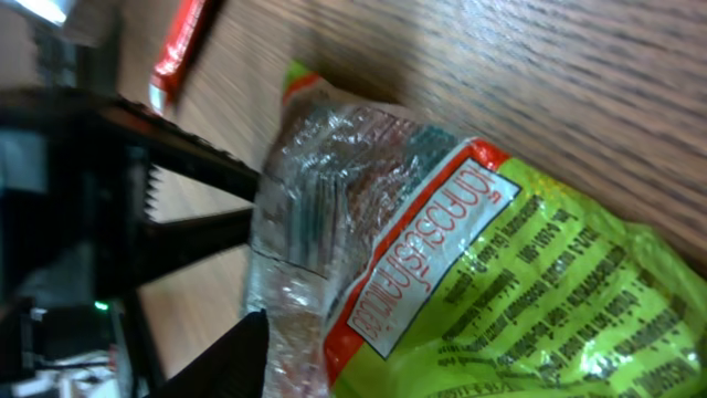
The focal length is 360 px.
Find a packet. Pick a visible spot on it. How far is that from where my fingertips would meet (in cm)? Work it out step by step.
Where the fingertips would meet: pixel (349, 329), depth: about 9.5 cm
Packet: pixel (453, 281), depth: about 8.1 cm
Ahead = object depth - fingertip depth = 8.1 - 9.5 = -1.4 cm
Right of the fingertips: about 2.3 cm
Down from the fingertips: about -1.6 cm
Straight-line distance = sqrt(ahead^2 + right^2 + down^2) = sqrt((-1.4)^2 + 2.3^2 + (-1.6)^2) = 3.1 cm
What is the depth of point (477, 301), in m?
0.078
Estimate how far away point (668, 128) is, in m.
0.067
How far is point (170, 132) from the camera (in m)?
0.130
